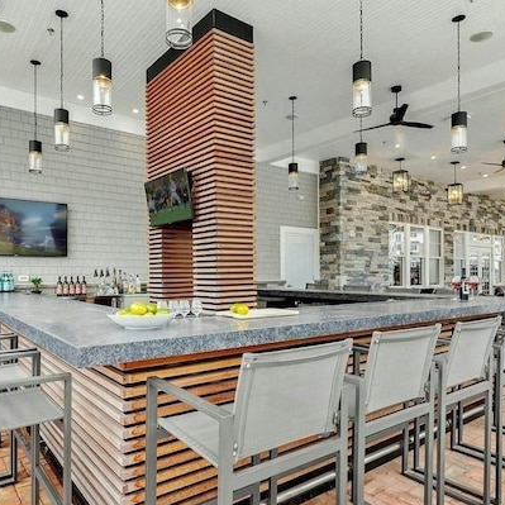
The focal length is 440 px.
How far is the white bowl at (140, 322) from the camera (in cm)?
188.9
